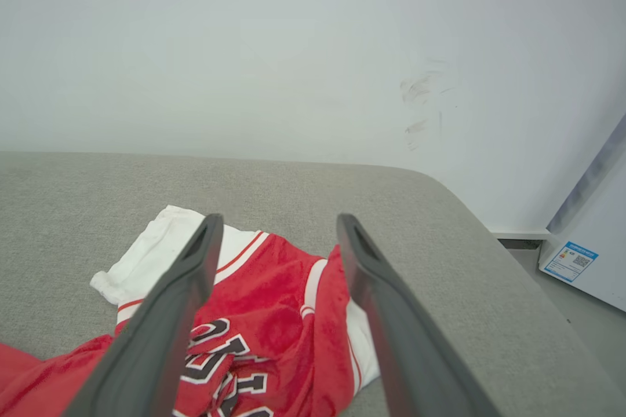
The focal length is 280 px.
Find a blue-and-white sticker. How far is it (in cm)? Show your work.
Position in the image: (570, 262)
Edges: (554, 276), (583, 247)
Span in pixels = sqrt((583 - 554)^2 + (276 - 247)^2) = 41 px
Real span ≈ 10.0 cm
Distance from the camera = focal length * real span / span in pixels = 280 * 10.0 / 41 = 68.3 cm
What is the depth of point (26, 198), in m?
0.356
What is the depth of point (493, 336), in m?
0.243
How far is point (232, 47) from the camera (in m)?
0.567
